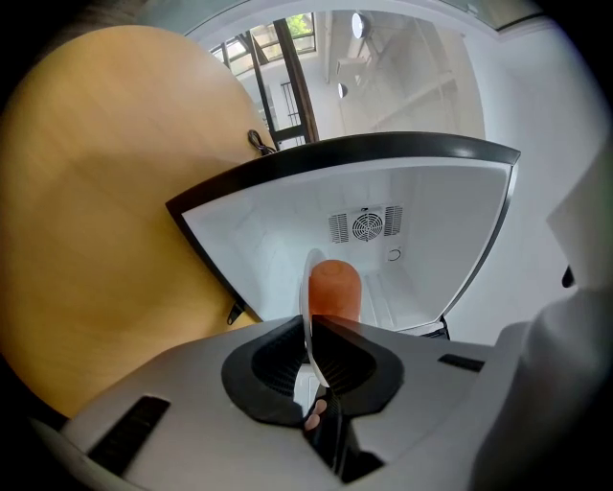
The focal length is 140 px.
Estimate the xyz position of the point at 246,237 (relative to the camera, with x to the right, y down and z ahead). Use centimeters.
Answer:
(-11.2, -1.3, 25.2)

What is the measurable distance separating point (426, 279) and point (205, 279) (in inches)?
19.00

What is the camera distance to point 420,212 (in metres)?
0.297

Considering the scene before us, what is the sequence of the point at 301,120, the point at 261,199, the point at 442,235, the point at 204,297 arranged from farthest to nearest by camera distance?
1. the point at 301,120
2. the point at 261,199
3. the point at 442,235
4. the point at 204,297

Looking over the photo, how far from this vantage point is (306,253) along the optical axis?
0.430 meters

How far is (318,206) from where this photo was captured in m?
0.338

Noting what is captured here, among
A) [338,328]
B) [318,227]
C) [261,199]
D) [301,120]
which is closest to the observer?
[338,328]

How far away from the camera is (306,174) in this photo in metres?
0.112

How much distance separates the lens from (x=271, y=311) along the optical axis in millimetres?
304

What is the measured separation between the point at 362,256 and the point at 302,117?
29.55 inches

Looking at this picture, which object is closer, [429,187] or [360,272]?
[429,187]

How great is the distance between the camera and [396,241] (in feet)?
1.252

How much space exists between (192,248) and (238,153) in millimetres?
293

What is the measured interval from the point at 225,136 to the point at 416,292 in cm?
65.4

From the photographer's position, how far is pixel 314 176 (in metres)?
0.114

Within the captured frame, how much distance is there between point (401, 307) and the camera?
12.84 inches

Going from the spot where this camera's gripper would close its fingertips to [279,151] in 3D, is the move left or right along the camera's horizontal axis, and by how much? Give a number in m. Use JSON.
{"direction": "left", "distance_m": 0.031}

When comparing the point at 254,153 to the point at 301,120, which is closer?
the point at 254,153

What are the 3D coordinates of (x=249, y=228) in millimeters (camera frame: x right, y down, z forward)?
(-112, -30, 265)

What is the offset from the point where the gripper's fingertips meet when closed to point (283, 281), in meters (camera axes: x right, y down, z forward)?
(-0.074, 0.049, 0.281)

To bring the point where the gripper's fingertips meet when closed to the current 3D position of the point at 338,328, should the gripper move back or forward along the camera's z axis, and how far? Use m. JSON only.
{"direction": "back", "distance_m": 0.027}

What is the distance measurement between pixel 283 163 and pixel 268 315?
0.970 feet

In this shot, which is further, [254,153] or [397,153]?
[254,153]

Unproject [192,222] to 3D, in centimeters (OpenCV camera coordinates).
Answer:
(-14.1, -2.7, 15.0)

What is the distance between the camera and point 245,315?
288mm

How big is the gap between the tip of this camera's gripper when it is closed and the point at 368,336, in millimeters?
48

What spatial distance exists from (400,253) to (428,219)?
163 mm
